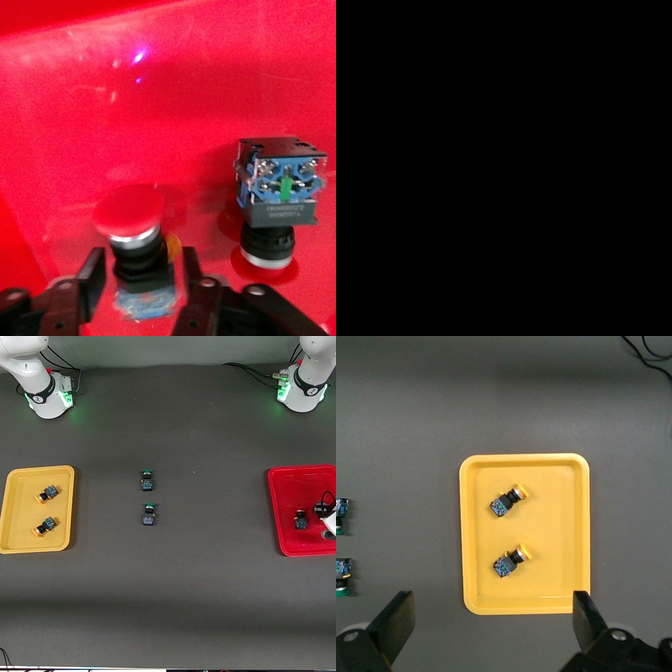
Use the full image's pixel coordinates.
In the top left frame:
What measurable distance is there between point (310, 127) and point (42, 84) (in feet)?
0.467

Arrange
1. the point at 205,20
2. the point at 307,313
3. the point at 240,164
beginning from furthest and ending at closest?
the point at 307,313, the point at 240,164, the point at 205,20

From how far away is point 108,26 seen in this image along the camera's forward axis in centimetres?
12.3

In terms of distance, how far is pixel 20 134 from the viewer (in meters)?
0.142

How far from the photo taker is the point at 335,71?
137 mm

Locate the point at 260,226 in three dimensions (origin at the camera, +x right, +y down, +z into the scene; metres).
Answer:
(0.047, 0.030, 0.139)

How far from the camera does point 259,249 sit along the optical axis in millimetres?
147

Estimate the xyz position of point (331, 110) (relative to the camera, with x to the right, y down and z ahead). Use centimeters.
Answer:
(8.7, -3.0, 14.6)

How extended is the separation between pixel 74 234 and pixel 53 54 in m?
0.107

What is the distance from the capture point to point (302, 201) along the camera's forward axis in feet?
0.432

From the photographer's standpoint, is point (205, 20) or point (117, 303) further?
point (117, 303)

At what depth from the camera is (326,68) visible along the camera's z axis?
13.6 centimetres

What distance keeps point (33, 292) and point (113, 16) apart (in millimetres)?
176

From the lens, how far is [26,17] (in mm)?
115

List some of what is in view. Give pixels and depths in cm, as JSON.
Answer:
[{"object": "red tray", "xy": [40, 140], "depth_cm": 14.4}]

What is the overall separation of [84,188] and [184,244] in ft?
0.244

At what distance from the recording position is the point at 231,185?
0.163 metres

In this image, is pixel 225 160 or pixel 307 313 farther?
pixel 307 313
